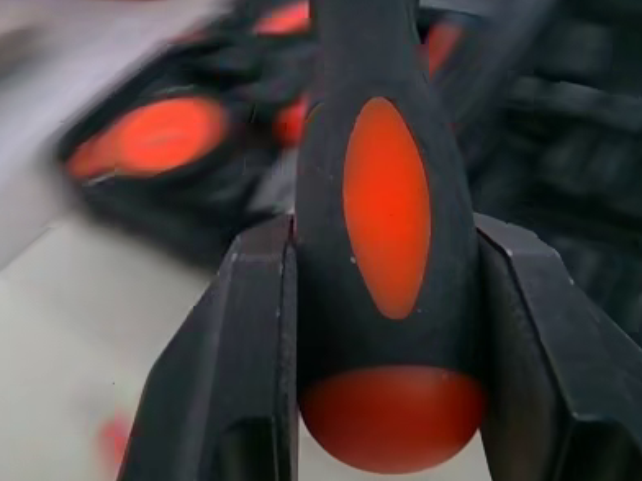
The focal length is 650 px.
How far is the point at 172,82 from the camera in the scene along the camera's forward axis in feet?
0.965

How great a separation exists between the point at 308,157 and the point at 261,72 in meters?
0.222

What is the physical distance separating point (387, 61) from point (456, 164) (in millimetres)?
20

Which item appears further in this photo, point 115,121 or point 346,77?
point 115,121

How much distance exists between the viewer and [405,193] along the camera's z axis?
0.081 metres

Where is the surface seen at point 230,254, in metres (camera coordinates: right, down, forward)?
(-0.011, 0.002, 0.080)

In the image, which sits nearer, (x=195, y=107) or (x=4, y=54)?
(x=195, y=107)

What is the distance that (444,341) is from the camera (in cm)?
7.3

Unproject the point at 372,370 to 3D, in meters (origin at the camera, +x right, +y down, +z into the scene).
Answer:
(0.006, 0.014, 0.072)

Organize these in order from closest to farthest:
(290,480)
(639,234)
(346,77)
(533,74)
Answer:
(290,480), (346,77), (639,234), (533,74)

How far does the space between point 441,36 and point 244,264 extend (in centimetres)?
25.6

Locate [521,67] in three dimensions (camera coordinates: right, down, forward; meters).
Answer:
(0.085, -0.073, 0.271)

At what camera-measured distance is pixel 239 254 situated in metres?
0.079

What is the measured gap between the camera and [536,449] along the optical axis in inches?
2.51

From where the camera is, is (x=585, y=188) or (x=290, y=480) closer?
(x=290, y=480)

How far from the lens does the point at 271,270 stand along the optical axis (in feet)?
0.246

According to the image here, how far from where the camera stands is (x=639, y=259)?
0.678 feet

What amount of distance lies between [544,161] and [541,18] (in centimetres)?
10.3

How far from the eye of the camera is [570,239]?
0.709ft

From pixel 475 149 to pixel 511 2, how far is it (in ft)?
0.418

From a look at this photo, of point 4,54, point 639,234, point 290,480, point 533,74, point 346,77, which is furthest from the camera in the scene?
point 4,54

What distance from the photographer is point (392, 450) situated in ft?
0.247
